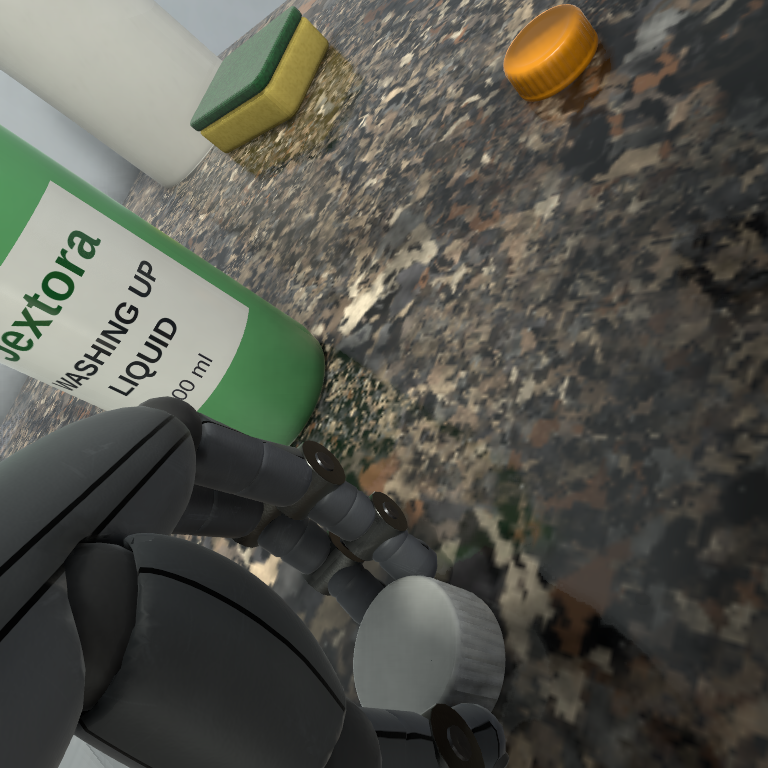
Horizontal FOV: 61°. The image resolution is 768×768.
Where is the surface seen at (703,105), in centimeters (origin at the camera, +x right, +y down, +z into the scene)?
(8.7, -7.6, 17.7)

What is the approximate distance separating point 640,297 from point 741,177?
0.04m

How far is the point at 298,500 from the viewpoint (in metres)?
0.14

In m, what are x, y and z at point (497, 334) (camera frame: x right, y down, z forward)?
(0.034, -0.015, 0.192)

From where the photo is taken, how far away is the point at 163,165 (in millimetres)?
511

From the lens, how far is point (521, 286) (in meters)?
0.19

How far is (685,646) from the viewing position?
12.0 centimetres

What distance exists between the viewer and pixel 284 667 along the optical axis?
0.262 feet

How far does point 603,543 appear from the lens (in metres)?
0.14

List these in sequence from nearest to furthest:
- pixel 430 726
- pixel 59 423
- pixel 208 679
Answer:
pixel 208 679, pixel 430 726, pixel 59 423

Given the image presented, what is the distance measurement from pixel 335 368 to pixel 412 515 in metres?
0.08

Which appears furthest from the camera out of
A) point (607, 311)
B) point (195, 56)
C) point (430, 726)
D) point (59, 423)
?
point (195, 56)

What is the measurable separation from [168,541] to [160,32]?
49.2 cm

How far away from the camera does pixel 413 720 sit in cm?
10.5

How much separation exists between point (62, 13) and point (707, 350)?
1.533 feet

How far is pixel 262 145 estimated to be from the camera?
0.42 m

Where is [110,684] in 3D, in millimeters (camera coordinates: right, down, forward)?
(-30, 33, 70)

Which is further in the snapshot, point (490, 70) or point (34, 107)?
point (34, 107)

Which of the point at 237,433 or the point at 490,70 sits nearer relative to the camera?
the point at 237,433

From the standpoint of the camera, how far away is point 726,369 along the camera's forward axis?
13.9 cm

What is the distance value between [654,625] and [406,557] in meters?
0.06

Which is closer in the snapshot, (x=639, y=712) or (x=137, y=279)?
(x=639, y=712)

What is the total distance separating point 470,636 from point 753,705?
5.1 cm
